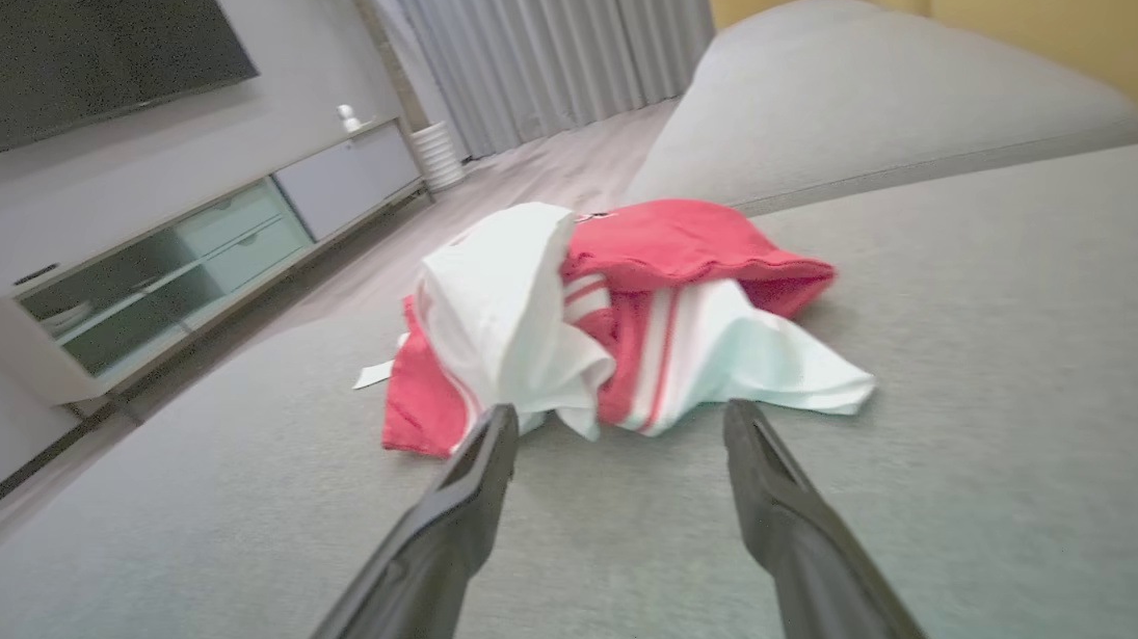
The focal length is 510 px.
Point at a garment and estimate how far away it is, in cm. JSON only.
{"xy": [610, 316], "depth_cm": 21.8}
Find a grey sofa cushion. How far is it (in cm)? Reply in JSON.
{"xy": [850, 100], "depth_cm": 59.7}
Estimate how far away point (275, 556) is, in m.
0.24
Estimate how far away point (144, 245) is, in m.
1.71
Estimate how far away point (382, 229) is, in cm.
283.9
